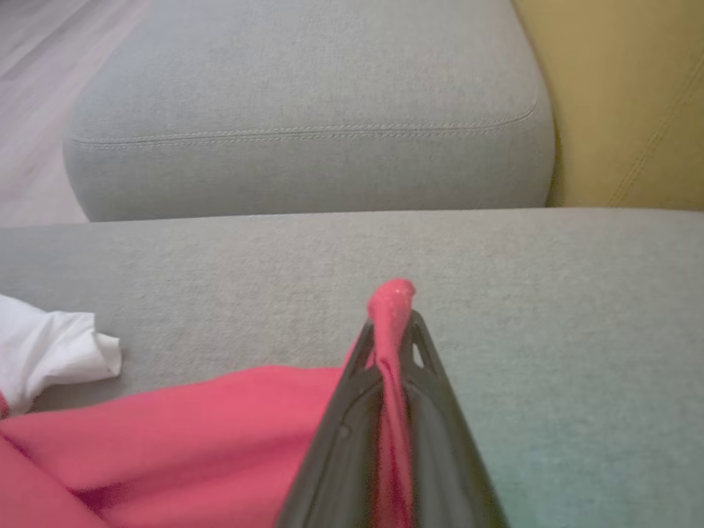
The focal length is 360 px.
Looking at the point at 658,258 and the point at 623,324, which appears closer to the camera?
the point at 623,324

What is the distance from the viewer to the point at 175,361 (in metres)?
0.175

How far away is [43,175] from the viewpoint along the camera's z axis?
101.4 centimetres

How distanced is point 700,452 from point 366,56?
411 mm

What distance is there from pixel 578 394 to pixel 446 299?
7.3 centimetres

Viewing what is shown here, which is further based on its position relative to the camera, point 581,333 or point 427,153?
point 427,153

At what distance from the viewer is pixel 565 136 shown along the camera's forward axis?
36.3 centimetres

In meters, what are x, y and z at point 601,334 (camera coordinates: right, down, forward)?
(0.117, 0.033, 0.156)

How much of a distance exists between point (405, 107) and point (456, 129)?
0.053 metres

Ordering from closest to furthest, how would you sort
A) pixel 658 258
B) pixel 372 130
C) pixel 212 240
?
pixel 658 258
pixel 212 240
pixel 372 130

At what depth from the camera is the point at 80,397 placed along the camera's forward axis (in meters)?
0.171

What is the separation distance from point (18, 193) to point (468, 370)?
48.83 inches

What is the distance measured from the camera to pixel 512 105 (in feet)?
1.151

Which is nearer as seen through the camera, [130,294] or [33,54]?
[130,294]

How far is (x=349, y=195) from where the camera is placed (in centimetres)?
39.2

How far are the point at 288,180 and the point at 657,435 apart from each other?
14.12 inches

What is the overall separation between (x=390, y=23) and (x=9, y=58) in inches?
75.35

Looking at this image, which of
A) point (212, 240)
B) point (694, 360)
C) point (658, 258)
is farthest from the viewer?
point (212, 240)

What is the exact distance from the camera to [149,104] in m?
0.407

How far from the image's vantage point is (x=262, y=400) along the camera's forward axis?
0.463 feet

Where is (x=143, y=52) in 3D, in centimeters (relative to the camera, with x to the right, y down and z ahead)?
(-24.6, -25.0, 46.5)

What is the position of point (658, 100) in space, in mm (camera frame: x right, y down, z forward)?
(235, -127, 258)

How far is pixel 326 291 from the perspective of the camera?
0.638 ft
